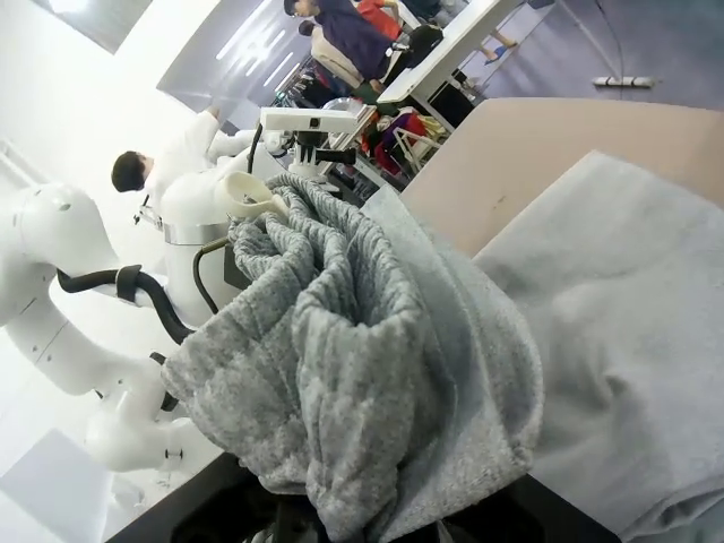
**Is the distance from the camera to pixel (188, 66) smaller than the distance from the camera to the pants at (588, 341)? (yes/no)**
no

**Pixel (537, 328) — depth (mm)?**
Measured from the camera, pixel (537, 328) is 283 mm away.

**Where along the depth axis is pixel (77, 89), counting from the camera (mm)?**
The camera sees pixel (77, 89) at a depth of 2880 mm.

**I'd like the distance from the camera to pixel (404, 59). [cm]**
From the lens, pixel (404, 59) is about 176.2 cm away.

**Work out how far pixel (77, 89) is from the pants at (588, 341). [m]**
Pixel (77, 89) and the pants at (588, 341) sit about 4.275 m from each other.

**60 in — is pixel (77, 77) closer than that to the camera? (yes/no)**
no

